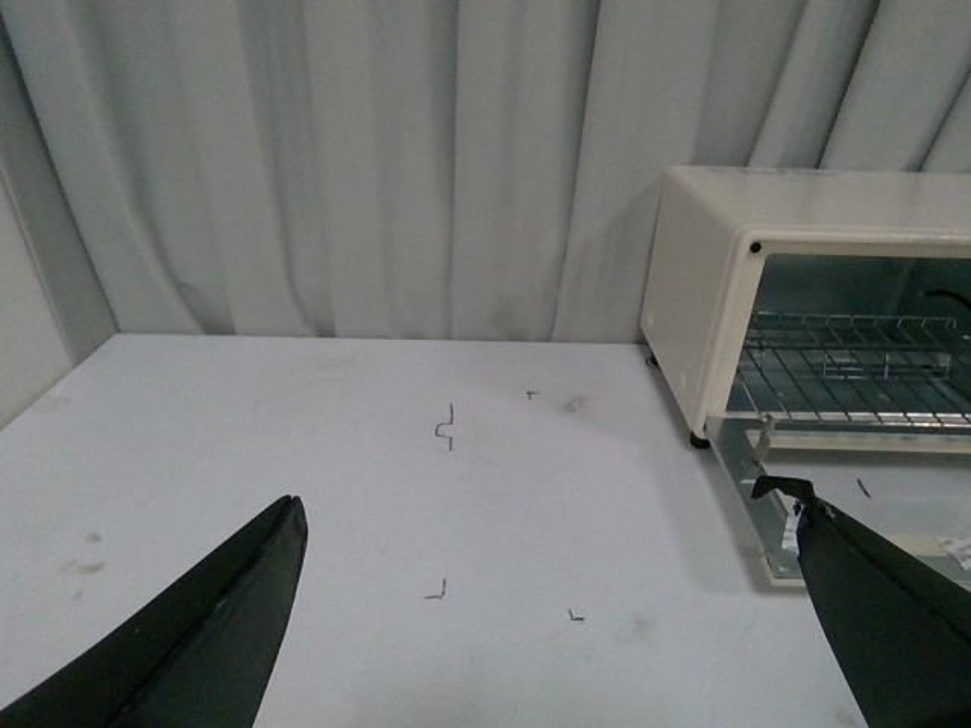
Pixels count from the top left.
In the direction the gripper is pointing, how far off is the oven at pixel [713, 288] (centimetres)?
33.6
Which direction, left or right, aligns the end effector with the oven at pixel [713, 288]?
right
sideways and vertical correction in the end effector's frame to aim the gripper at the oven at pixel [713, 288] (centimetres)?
15.9 right, then 9.9 down
